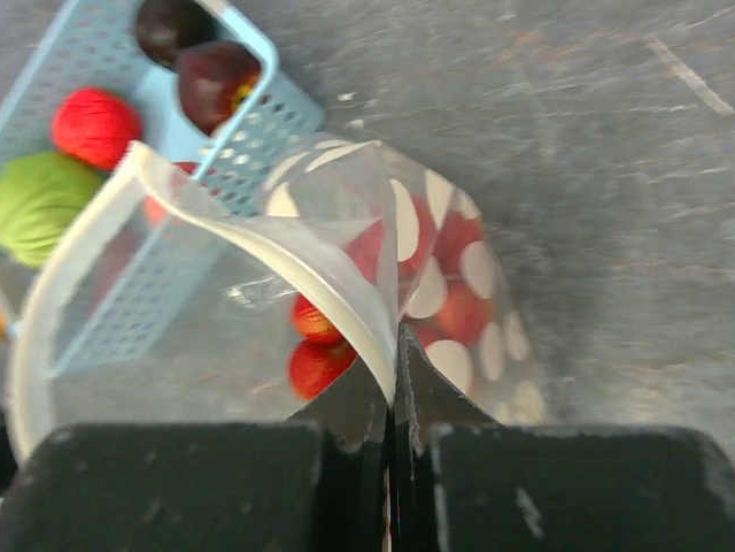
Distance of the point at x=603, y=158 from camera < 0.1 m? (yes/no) No.
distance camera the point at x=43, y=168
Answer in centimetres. 41.7
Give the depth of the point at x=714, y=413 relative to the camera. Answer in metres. 0.263
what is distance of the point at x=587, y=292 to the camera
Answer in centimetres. 29.7
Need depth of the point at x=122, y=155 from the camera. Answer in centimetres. 44.2
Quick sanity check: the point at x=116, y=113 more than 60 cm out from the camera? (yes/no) No.
